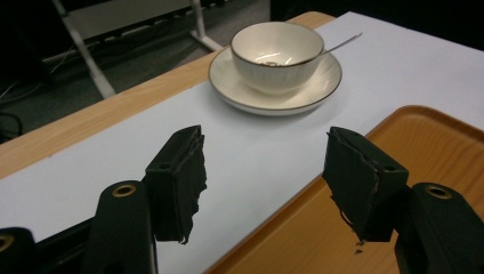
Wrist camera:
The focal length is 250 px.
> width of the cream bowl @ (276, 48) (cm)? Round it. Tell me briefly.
The cream bowl @ (276, 48) is roughly 10 cm across.
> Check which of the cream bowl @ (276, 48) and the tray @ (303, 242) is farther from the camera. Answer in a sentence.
Of the two, the cream bowl @ (276, 48) and the tray @ (303, 242), the farther is the cream bowl.
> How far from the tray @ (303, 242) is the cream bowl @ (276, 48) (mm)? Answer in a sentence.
The distance separating the cream bowl @ (276, 48) and the tray @ (303, 242) is roughly 259 mm.
